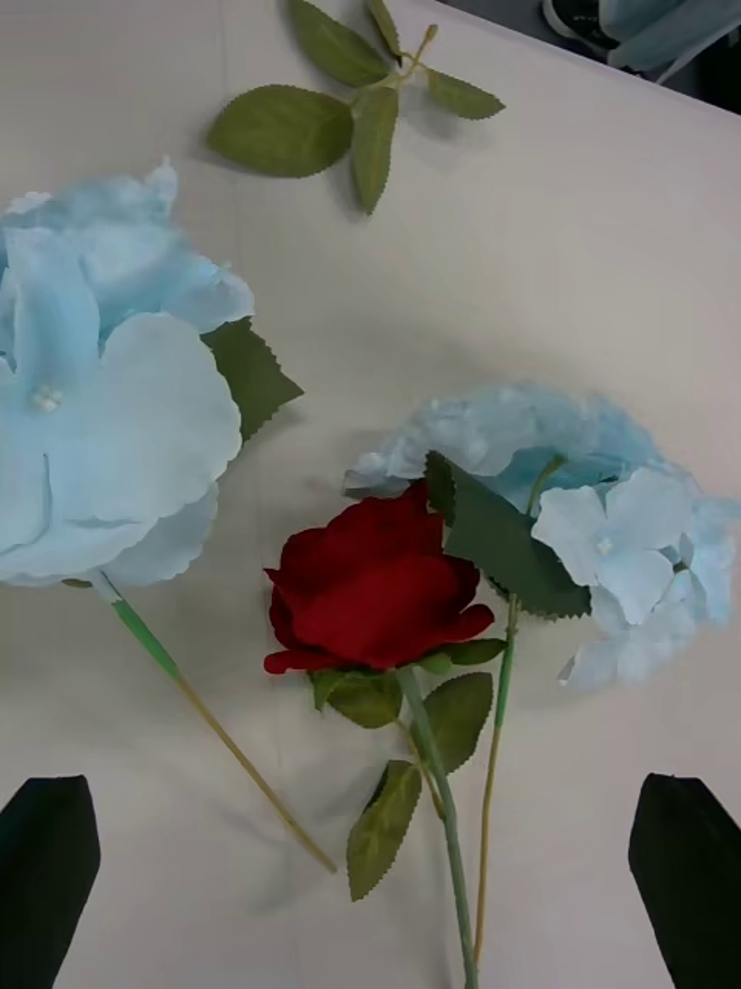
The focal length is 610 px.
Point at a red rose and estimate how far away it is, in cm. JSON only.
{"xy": [374, 581], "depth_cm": 20.7}
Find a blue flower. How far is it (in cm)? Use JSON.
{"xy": [624, 544], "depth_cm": 22.5}
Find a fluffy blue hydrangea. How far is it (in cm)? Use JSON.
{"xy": [652, 558], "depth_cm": 22.4}
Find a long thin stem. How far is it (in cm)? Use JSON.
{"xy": [155, 651], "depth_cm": 22.9}
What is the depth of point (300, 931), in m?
0.257
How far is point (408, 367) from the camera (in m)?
0.302
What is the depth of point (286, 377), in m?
0.253
